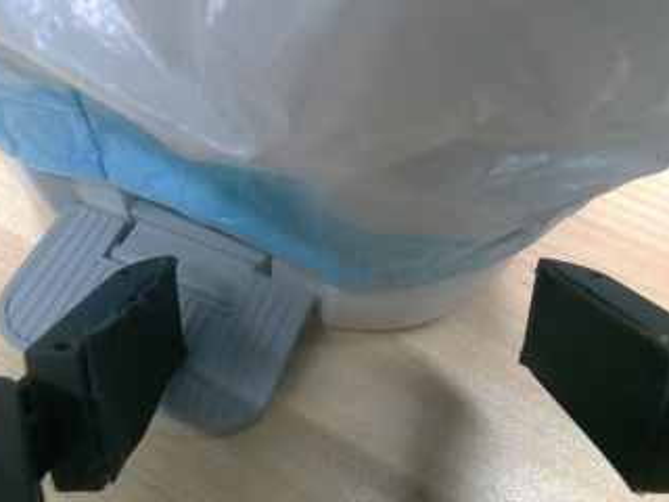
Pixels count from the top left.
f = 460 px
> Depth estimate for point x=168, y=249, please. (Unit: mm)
97 mm
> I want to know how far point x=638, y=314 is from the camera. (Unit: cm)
7.1 cm
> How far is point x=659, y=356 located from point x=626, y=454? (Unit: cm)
1.7 cm
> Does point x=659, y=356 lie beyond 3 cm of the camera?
yes
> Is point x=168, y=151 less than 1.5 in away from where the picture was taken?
no
